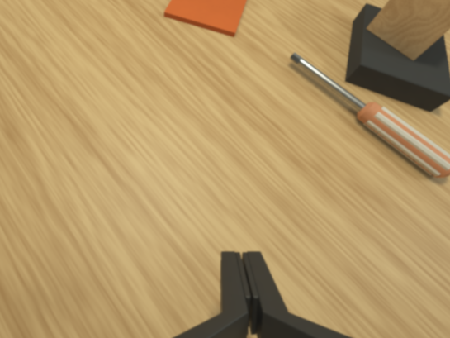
Query: Please tell me if, in the camera image, the end effector must shift up or down to be aimed at the box at (396, 69).
Result: up
Query: Tell me the horizontal and vertical moves to align the end effector with the block at (419, 10).
Result: 0.168 meters right, then 0.126 meters up
Query: What's the approach-axis offset to the block at (419, 10) from the fingertips?
Result: ~0.151 meters
Query: What is the Euclidean distance from the gripper fingertips to the screwdriver at (390, 128)?
Result: ~0.184 meters
Query: Which way is the tile at (207, 5) from the hand, and how far along each of the hand's axes?
Result: 0.007 meters left, then 0.146 meters up, then 0.216 meters forward
Query: remaining fingertip advance to the box at (396, 69)?
Result: ~0.154 meters
